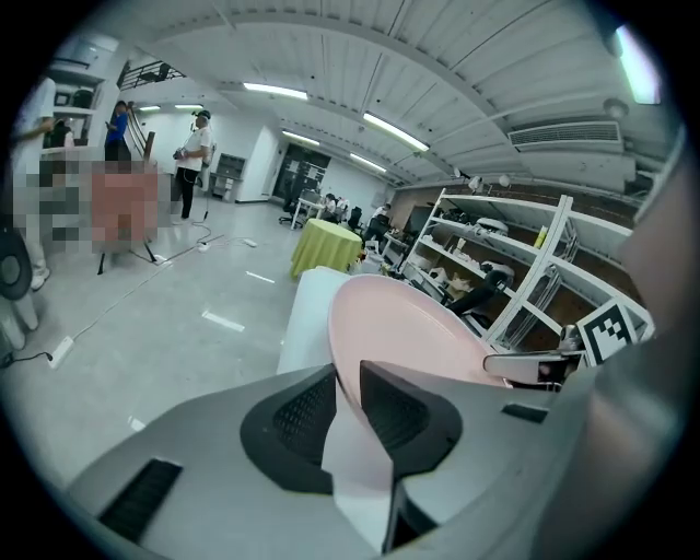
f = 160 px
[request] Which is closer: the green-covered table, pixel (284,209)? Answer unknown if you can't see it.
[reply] green-covered table
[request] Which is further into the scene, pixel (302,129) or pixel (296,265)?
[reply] pixel (302,129)
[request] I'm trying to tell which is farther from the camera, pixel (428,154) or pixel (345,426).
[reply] pixel (428,154)
